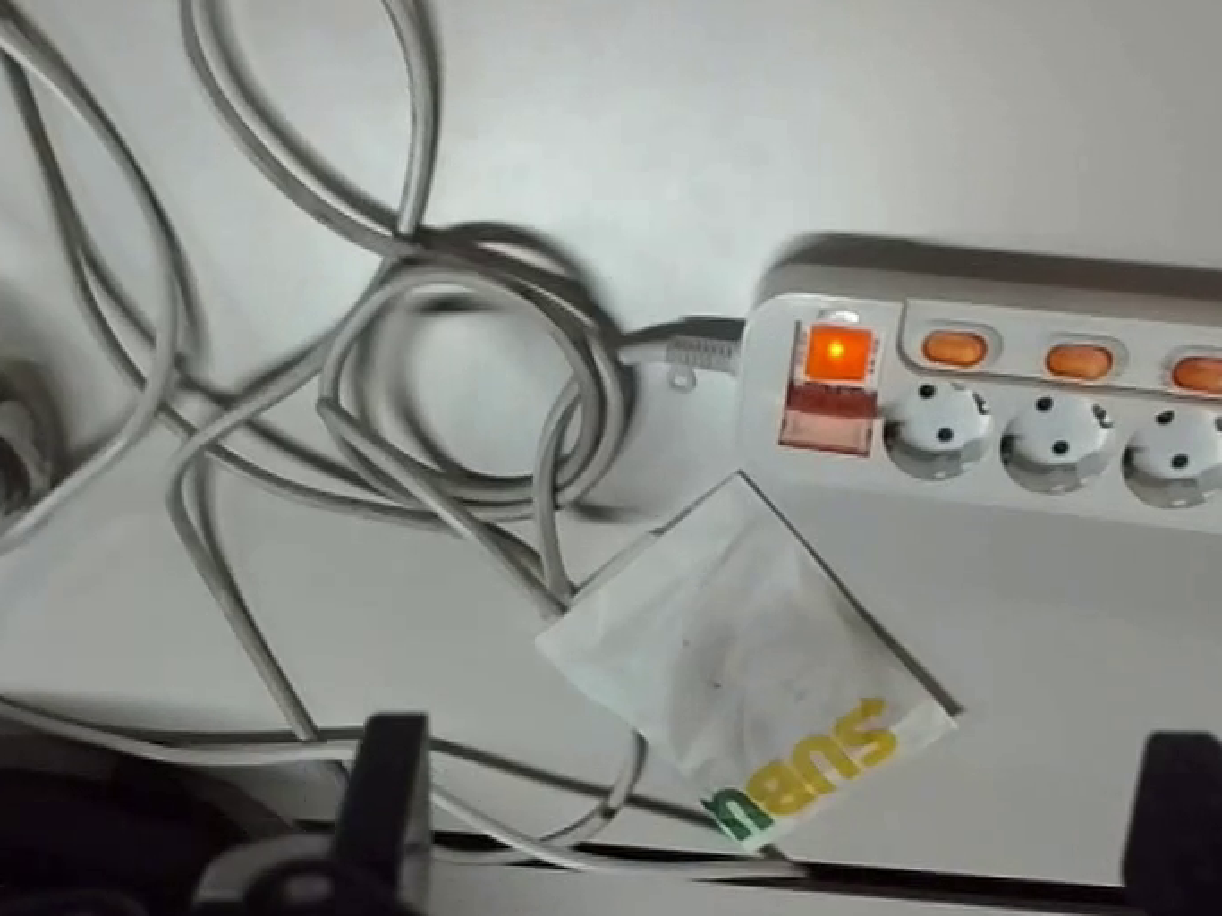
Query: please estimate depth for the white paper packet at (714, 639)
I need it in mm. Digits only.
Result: 588
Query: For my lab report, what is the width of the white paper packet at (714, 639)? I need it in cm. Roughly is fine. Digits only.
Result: 15
